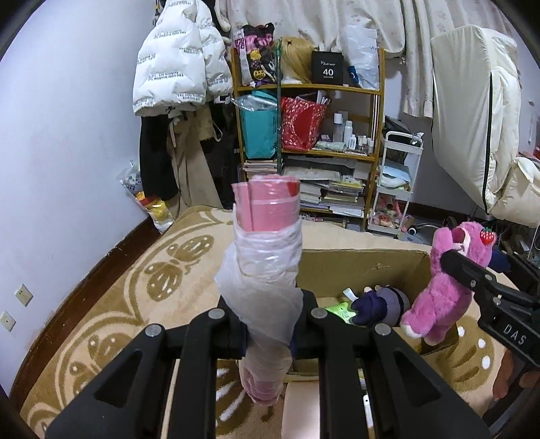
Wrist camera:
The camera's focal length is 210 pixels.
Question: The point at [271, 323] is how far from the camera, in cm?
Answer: 7.3

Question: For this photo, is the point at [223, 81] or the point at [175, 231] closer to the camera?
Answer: point at [175, 231]

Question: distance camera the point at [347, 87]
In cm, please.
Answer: 72.6

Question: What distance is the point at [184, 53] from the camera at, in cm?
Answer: 54.8

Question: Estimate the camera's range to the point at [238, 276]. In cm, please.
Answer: 7.6

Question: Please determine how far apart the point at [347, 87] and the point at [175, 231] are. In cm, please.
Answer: 87.9

